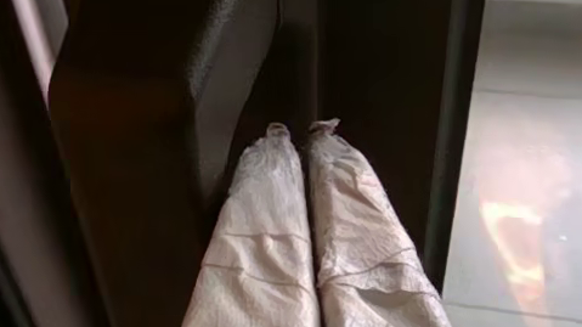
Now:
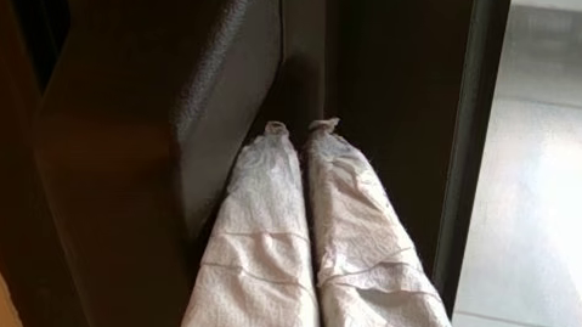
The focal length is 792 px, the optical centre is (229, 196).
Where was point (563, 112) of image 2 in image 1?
[497, 96]
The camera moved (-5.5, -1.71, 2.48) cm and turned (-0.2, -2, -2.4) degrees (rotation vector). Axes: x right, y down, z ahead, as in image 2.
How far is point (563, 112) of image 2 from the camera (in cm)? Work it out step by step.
Same point in image 1: (497, 96)
Lens distortion: small
Corrected for the turn = (497, 96) rotated by (0.2, 2, 2.4) degrees = (532, 104)
Parallax in x = 532 - 563 = -31 px
Pixels from centre = 532 - 229 = 303 px
Depth = (focal length * move right - pixels from centre * move ahead) / parallax = (792 * (-5.5) - 303 * 2.48) / (-31) = (-4356 - 751.44) / (-31) = -5107.44 / (-31) = 164.8 cm
